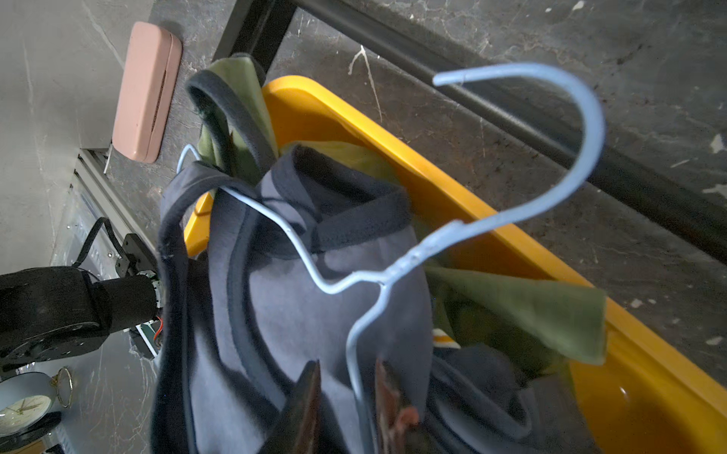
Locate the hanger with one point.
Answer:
[413,255]

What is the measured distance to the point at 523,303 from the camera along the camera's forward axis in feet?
0.37

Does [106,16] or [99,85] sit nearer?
[106,16]

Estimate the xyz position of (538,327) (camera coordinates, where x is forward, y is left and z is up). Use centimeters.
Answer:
(11.1, -8.2, -4.1)

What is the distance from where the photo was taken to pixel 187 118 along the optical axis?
0.33 meters

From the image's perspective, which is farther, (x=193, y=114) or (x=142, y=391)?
(x=142, y=391)

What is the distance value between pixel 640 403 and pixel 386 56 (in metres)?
0.27

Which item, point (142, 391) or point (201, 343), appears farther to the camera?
point (142, 391)

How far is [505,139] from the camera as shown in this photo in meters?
0.18

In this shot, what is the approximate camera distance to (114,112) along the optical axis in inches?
18.36

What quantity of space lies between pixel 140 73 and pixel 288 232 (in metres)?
0.37

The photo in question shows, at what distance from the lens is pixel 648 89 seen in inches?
5.95

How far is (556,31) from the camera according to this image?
0.17 metres

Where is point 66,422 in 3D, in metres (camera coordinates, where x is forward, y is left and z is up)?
(0.500, 0.560, -0.359)

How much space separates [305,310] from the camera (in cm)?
11.4

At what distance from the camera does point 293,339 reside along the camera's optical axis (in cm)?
11.3

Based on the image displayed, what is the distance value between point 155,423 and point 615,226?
0.917ft

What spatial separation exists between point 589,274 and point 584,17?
153 mm
